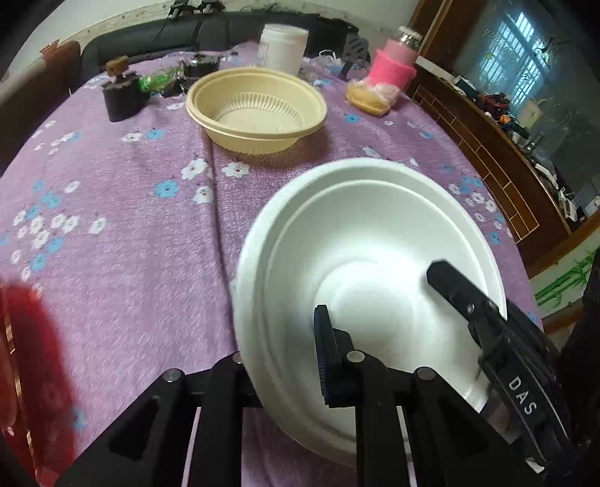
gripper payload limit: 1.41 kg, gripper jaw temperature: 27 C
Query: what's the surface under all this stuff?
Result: It's a table covered with a floral-print cloth.
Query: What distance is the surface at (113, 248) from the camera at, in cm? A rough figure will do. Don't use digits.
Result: Thirteen centimetres.
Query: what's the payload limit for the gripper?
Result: The gripper's payload limit is 1.41 kg.
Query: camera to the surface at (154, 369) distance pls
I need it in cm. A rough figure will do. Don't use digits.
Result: Eleven centimetres.
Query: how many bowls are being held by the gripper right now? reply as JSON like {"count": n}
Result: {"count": 1}
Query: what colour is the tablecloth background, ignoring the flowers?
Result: The tablecloth background is purple.
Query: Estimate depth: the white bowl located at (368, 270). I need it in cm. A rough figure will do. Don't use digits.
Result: Fifteen centimetres.
